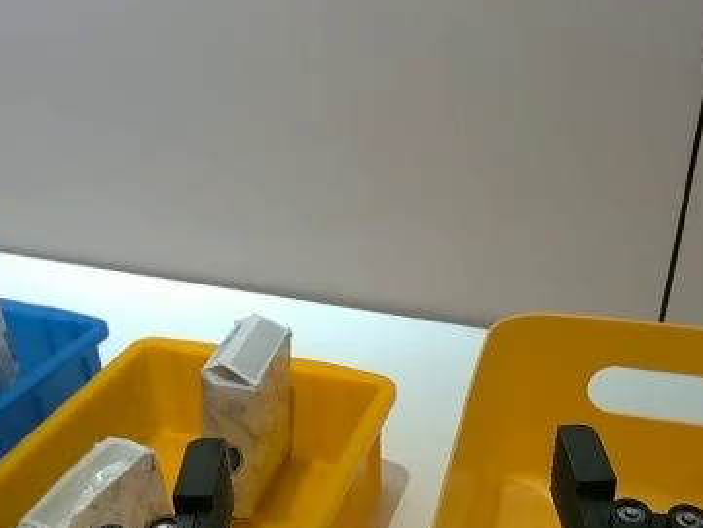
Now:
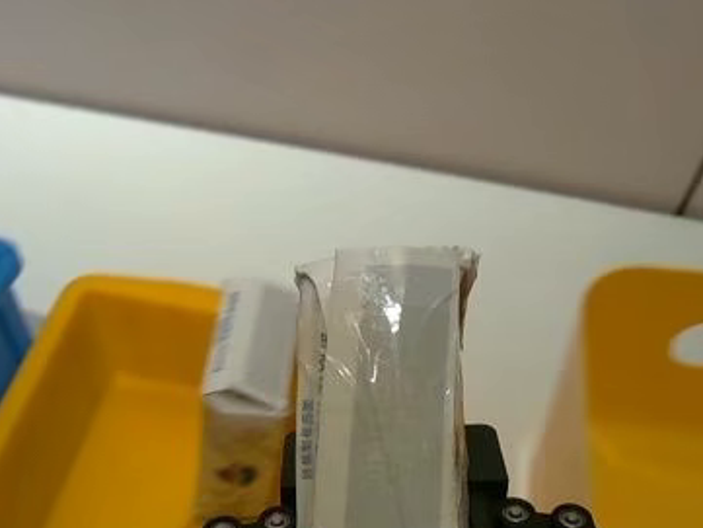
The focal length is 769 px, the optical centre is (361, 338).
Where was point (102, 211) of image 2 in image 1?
[179, 337]
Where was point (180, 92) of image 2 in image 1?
[250, 265]
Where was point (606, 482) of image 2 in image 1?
[552, 525]
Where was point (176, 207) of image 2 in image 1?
hidden
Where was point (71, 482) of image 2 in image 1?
hidden
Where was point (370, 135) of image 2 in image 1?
[391, 294]
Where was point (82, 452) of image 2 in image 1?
hidden
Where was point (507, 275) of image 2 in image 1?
hidden
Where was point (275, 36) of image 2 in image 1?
[317, 216]
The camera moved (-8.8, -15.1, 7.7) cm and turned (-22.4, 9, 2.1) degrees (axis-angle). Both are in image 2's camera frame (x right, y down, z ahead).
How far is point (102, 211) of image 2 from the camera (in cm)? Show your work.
Same point in image 1: (179, 337)
Lens distortion: small
With the camera's turn undone = (179, 337) rotated by (22.4, -9, -2.1) degrees = (17, 21)
Shift in y = 21 - 211 = -190 px
Pixels from centre = 21 - 338 = -317 px
Depth = (focal length · move down - pixels from centre · move ahead) / shift = (769 · (-15.1) - (-317) · 7.7) / (-190) = (-11611.9 - (-2440.9)) / (-190) = -9171 / (-190) = 48.3 cm
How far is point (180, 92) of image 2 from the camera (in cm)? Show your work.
Same point in image 1: (250, 265)
Lens distortion: small
With the camera's turn undone = (250, 265) rotated by (22.4, -9, -2.1) degrees = (89, -71)
Shift in y = -71 - 92 = -163 px
Pixels from centre = -71 - 338 = -409 px
Depth = (focal length · move down - pixels from centre · move ahead) / shift = (769 · (-15.1) - (-409) · 7.7) / (-163) = (-11611.9 - (-3149.3)) / (-163) = -8462.6 / (-163) = 51.9 cm
